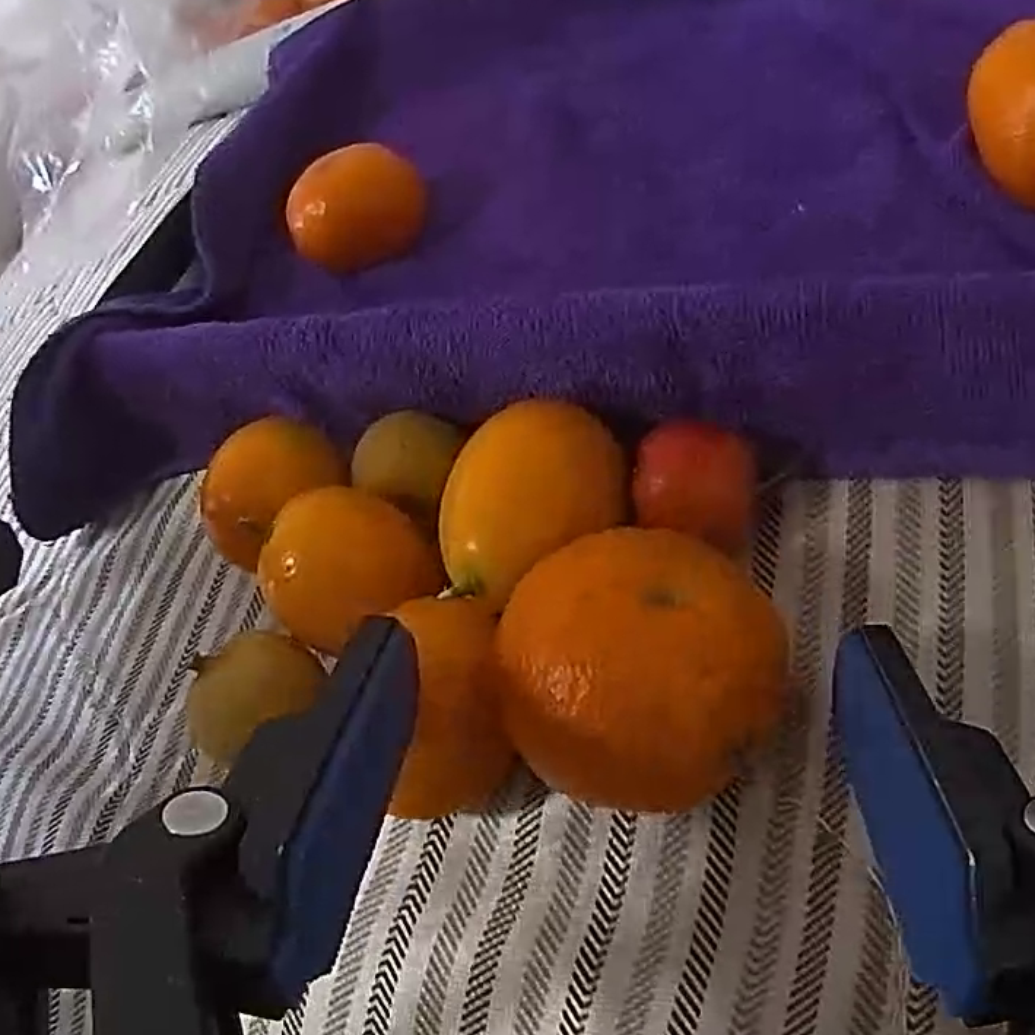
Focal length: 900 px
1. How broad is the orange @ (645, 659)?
about 1.5 inches
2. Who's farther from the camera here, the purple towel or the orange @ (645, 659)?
the purple towel
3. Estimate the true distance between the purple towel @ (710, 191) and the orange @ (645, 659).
about 5.4 inches
